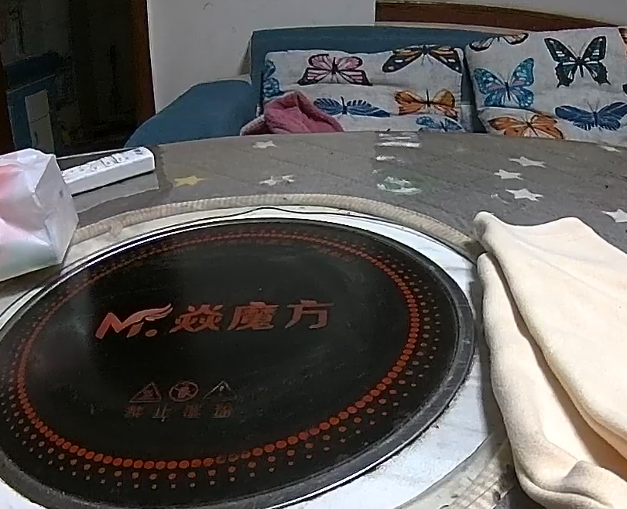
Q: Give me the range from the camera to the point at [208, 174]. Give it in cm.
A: about 46.2 centimeters
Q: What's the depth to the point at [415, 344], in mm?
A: about 235 millimeters
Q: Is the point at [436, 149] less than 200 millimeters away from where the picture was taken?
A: no
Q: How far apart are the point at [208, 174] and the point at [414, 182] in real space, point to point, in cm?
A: about 16.5 centimeters
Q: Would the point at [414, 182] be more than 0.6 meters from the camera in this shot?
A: no
